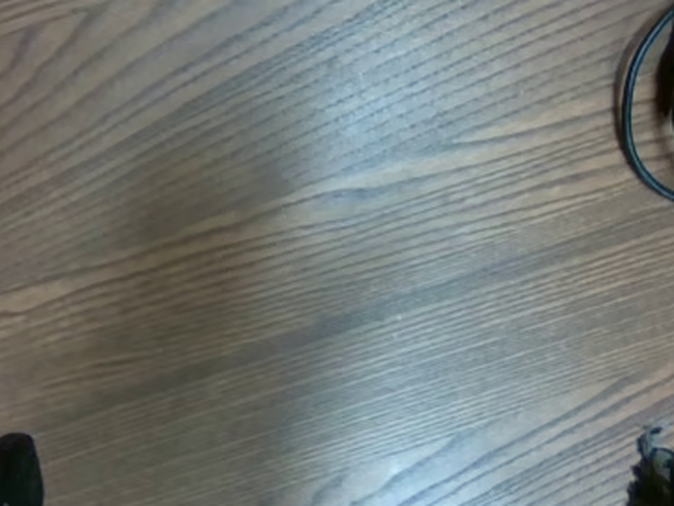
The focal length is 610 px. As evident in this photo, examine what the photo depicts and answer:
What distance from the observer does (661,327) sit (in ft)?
1.150

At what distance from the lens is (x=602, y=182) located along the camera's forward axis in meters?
0.336

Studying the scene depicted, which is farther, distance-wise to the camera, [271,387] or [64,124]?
[271,387]

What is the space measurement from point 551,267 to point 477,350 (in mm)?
63

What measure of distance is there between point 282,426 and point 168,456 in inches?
2.64

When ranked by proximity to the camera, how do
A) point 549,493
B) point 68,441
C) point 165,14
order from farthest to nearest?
point 549,493 → point 68,441 → point 165,14

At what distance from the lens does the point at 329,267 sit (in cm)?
33.4

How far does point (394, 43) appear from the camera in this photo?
318 millimetres

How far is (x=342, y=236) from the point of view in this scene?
33.2 cm

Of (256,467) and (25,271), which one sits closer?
(25,271)

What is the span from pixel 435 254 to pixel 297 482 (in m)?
0.154

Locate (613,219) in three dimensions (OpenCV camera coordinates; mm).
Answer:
(156, -19, 339)

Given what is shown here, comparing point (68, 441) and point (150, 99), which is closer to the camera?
point (150, 99)

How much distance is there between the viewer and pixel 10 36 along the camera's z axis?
307 millimetres

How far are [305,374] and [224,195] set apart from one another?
0.358 ft

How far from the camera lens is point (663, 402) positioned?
0.358m

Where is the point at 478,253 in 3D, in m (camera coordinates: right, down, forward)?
(0.079, 0.000, 0.338)

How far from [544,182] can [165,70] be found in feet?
0.693

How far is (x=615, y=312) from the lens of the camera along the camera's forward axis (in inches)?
13.69

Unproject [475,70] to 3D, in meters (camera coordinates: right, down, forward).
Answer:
(0.074, -0.097, 0.323)

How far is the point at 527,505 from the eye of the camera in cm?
36.3

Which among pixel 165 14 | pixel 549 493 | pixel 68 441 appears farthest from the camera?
pixel 549 493
